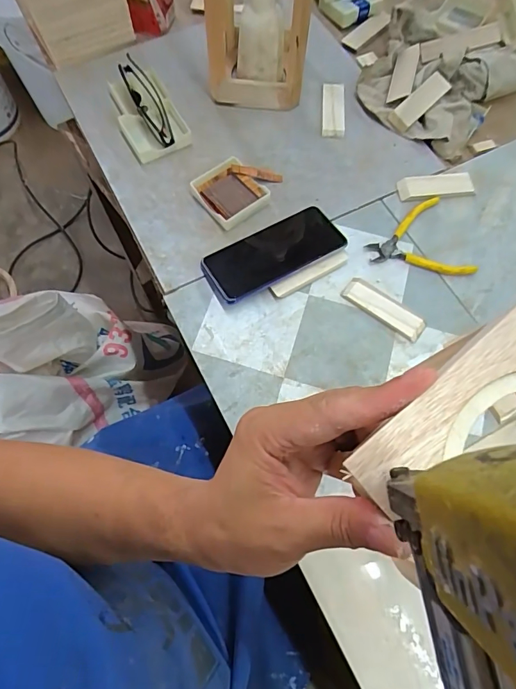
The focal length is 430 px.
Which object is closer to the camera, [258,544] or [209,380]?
[258,544]

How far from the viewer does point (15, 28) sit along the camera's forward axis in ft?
3.737

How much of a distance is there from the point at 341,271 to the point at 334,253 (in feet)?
0.071

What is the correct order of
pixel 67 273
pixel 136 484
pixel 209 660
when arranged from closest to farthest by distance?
1. pixel 136 484
2. pixel 209 660
3. pixel 67 273

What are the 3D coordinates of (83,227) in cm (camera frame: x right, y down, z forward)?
(-53.3, -35.7, 130.5)

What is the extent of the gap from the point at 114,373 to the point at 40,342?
0.167 meters

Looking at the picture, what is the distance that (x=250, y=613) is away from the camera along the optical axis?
17.90 inches

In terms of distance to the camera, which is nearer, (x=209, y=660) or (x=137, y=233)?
(x=209, y=660)

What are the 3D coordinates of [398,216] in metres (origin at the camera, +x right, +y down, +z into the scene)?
(0.176, -0.161, 0.541)

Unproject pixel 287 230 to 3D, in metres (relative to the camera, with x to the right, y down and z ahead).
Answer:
(0.035, -0.137, 0.516)

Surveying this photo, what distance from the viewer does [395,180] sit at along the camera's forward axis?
21.58 inches

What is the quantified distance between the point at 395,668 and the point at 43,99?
1.714 m

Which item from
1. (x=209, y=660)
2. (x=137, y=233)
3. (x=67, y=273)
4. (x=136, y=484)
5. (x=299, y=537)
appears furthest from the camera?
(x=67, y=273)

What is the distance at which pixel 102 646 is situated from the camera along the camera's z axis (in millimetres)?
235

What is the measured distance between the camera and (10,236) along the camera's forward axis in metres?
1.378

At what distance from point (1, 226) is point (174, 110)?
3.582ft

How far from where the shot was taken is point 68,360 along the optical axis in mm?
874

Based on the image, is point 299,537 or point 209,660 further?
point 209,660

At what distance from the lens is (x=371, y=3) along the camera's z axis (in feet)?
2.192

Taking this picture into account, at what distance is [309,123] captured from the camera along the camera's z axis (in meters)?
0.584

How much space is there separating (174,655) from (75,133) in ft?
2.180

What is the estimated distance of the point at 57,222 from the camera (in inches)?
52.76

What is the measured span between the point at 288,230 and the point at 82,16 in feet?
1.373
